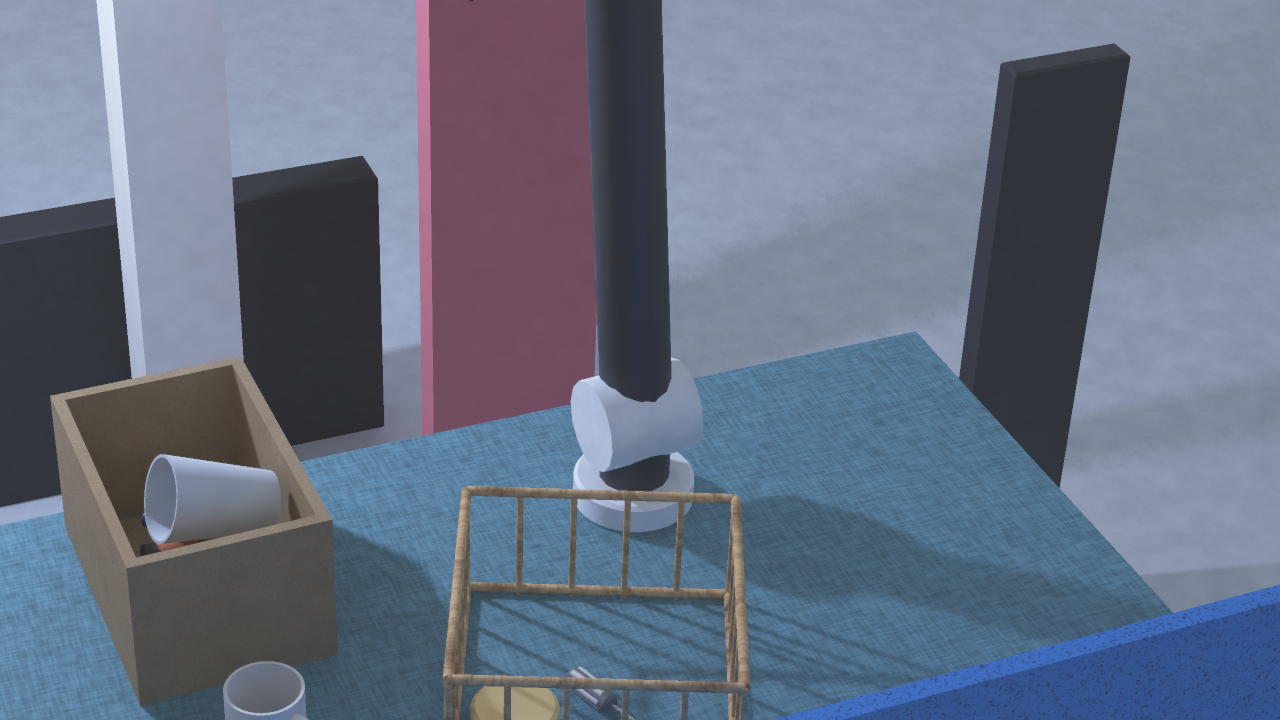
(1) Depth to the screwdriver located at (595, 696), please. (Unit: m) Answer in a sentence.
Solution: The scene depth at the screwdriver located at (595, 696) is 2.41 m.
(2) Range to the cup located at (207, 499) (m)? Answer in a sentence.
Solution: The range from the camera to the cup located at (207, 499) is 2.40 m.
(3) Which one is closer to the lens, the surface at (679, 525) or the surface at (980, 274), in this image? Answer in a sentence.
Solution: Looking at the surface at (679, 525) and the surface at (980, 274), the camera sits closer to the surface at (679, 525).
